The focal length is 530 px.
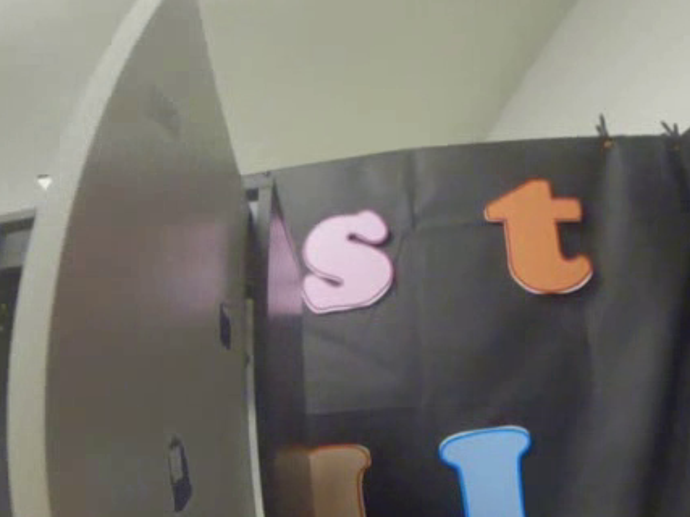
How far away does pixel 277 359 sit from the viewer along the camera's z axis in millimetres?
535

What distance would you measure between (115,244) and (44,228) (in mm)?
50

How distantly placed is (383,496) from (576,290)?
566 millimetres

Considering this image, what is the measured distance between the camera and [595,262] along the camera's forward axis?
0.930 m

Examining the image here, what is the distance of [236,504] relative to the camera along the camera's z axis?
1.200 ft

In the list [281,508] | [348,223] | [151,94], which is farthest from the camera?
[348,223]

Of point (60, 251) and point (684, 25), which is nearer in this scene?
point (60, 251)

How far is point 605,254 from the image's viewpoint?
926 mm

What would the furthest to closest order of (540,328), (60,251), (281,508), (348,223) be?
(348,223), (540,328), (281,508), (60,251)

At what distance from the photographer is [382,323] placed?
100.6cm

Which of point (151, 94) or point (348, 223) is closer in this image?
point (151, 94)

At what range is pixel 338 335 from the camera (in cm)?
102.0

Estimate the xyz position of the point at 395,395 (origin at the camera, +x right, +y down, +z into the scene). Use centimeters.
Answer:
(8.8, 28.3, 93.0)

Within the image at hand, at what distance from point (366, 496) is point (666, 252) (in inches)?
30.40

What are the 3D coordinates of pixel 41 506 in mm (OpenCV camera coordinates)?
(-102, 79, 130)

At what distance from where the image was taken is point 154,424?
243mm

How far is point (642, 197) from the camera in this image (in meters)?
0.940

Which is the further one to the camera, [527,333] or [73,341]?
[527,333]

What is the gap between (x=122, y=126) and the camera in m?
0.230

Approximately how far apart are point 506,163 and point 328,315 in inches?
21.04

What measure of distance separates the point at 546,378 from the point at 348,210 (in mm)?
586

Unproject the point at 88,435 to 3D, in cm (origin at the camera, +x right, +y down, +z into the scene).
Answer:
(-9.9, 6.7, 17.1)

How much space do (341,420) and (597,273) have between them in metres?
0.579
